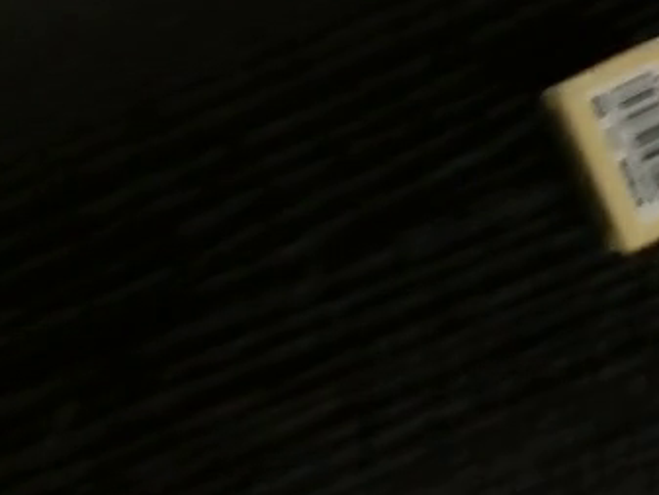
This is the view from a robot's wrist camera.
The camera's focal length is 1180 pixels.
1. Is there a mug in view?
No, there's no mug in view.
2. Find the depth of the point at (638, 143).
~7.9in
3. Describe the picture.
A blurry, dark view of a black surface with faint diagonal streaks, with a pale yellow boxy object bearing a barcode label cut off at the right edge.
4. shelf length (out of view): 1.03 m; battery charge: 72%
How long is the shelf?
The shelf is 1.03 m long.
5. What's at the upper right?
A pale yellow boxy object with a barcode
